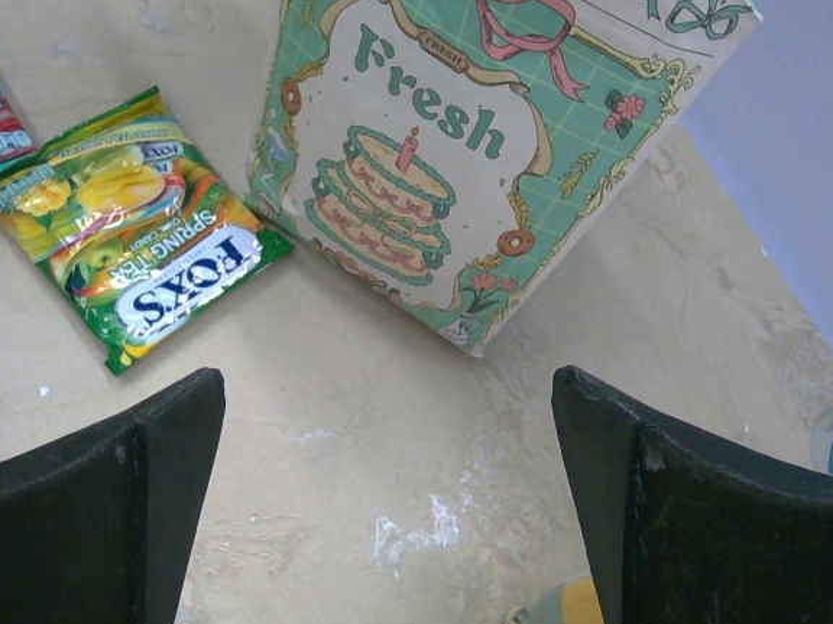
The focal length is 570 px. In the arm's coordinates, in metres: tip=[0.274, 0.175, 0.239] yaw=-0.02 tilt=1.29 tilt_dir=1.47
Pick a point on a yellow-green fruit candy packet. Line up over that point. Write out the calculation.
Yellow-green fruit candy packet: pixel (119, 210)
Going straight down, the gripper lands at: (291, 476)
Error right in the image ≈ -0.120 m
Error up in the image ≈ 0.156 m
Image right, in the arm's axes = (cos(yaw), sin(yaw)) = (cos(-0.02), sin(-0.02)) = (1.000, -0.020)
Image up, in the arm's axes = (-sin(yaw), cos(yaw)) = (0.020, 1.000)
Move = error right * image right + error up * image up = -0.120 * (1.000, -0.020) + 0.156 * (0.020, 1.000) = (-0.117, 0.158) m
Goal = tip + move = (0.274, 0.175) + (-0.117, 0.158) = (0.157, 0.333) m
Length of the move = sqrt((-0.117)^2 + 0.158^2) = 0.197 m
Already lined up (within 0.02 m)? 0.197 >= 0.02, so no
